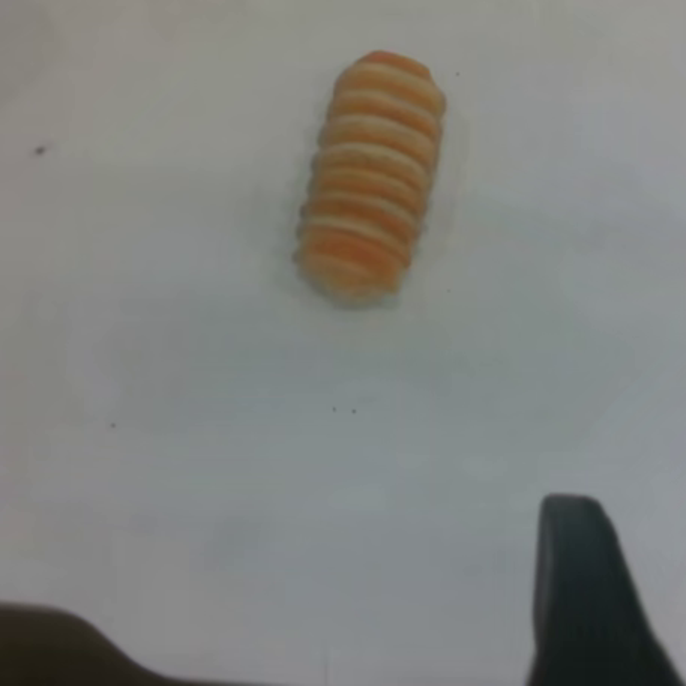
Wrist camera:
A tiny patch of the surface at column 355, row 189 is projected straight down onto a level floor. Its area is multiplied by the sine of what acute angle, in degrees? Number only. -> 86
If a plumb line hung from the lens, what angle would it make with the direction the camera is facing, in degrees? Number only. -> 25
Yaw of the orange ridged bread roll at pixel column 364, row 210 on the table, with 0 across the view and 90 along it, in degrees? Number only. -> 77
